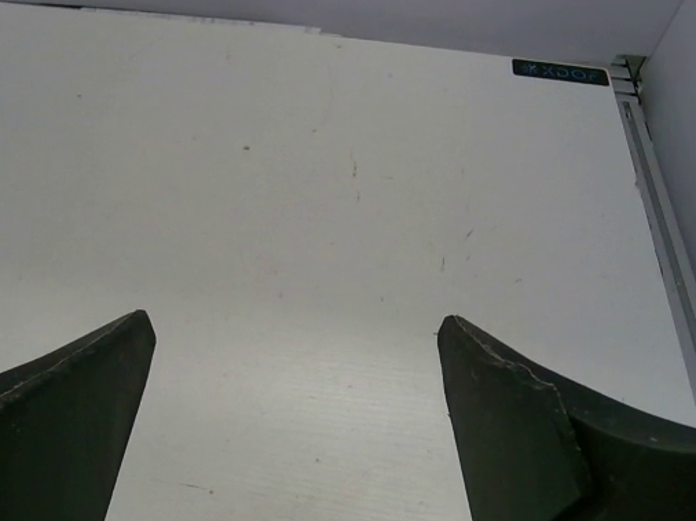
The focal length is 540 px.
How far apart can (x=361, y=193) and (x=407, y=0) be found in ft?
0.975

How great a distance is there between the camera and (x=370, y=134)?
0.563 meters

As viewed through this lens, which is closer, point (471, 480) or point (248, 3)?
point (471, 480)

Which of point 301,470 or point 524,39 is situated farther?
point 524,39

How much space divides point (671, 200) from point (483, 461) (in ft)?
1.828

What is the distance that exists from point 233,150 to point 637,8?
494mm

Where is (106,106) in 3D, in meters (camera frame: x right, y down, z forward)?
(-0.262, -0.167, 0.568)

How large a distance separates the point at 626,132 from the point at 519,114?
0.379 ft

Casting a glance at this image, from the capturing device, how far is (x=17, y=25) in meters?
0.653

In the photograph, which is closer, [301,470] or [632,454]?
[632,454]

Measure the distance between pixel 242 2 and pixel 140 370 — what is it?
25.77 inches

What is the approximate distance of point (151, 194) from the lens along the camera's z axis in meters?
0.497

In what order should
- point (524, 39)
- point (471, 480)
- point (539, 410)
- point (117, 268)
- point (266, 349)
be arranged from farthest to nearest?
point (524, 39) → point (117, 268) → point (266, 349) → point (471, 480) → point (539, 410)

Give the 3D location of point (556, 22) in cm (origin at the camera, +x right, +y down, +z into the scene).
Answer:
(25.0, -28.6, 66.2)

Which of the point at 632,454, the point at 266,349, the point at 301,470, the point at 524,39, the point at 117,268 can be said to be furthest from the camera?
the point at 524,39

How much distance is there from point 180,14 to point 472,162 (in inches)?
17.56

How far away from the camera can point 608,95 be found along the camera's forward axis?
622 mm

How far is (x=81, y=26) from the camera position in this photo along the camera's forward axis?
2.157 ft

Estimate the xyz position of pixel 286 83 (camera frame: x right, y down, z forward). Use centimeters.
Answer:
(-7.0, -20.0, 60.7)

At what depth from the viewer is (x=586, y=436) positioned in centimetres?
7.4

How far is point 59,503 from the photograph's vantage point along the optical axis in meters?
0.095

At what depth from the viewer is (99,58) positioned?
2.028ft

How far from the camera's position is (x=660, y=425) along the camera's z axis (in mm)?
80
